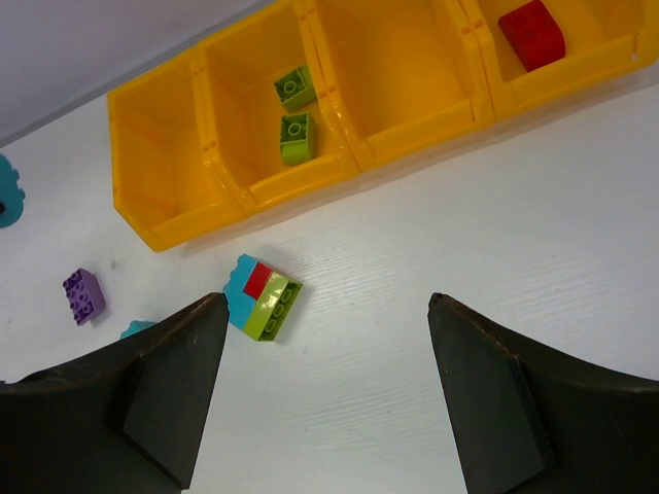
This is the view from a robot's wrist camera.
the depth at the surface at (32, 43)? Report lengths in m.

0.513 m

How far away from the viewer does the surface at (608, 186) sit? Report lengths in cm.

31.7 cm

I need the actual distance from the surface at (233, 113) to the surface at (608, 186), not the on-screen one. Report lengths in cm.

34.6 cm

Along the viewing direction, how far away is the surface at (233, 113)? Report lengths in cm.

41.7 cm

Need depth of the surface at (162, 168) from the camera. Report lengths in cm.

47.1 cm

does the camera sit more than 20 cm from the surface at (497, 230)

yes

